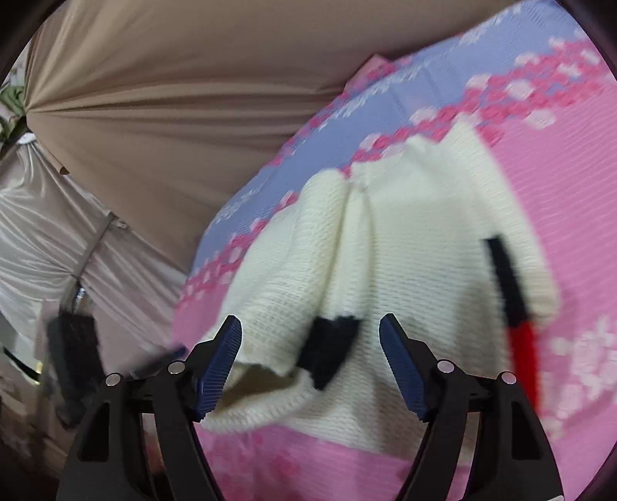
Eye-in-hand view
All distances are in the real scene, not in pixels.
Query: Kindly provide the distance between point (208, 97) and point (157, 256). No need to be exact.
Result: 0.59 m
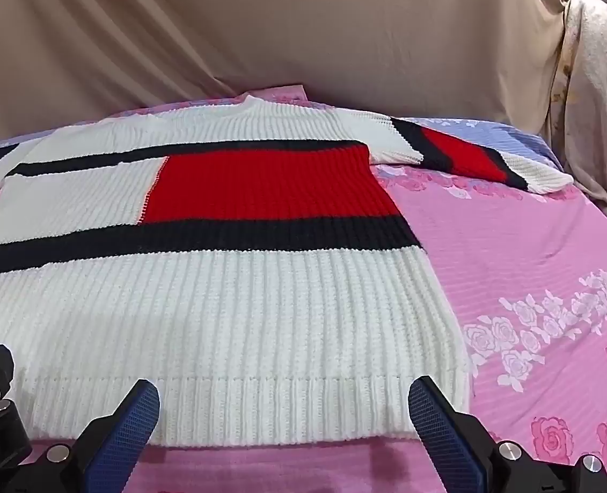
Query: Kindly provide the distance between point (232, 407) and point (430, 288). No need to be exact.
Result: 0.14 m
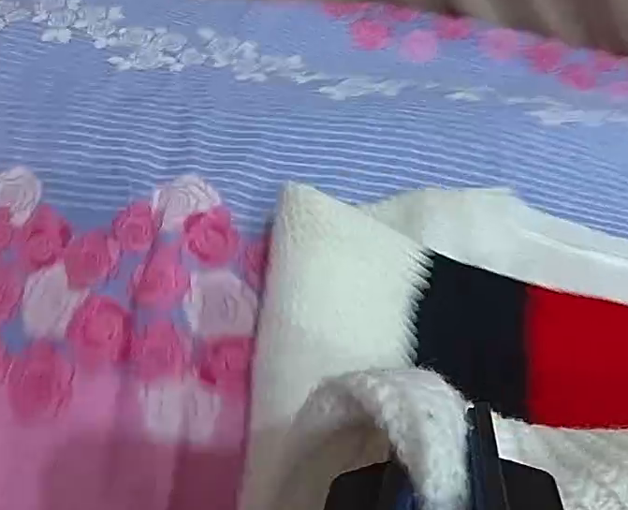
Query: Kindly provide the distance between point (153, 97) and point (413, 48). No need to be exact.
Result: 0.22 m
